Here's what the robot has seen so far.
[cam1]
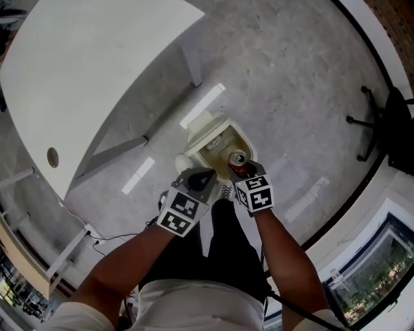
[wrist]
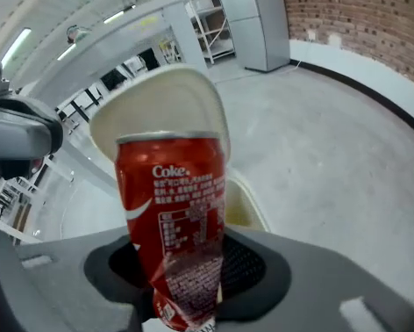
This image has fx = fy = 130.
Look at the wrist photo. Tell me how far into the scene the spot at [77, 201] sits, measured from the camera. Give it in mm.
970 mm
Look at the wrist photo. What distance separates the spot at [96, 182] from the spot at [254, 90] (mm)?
1468 mm
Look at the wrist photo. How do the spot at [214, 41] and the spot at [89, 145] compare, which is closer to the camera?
The spot at [89, 145]
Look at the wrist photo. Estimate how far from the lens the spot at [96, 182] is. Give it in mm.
418 mm
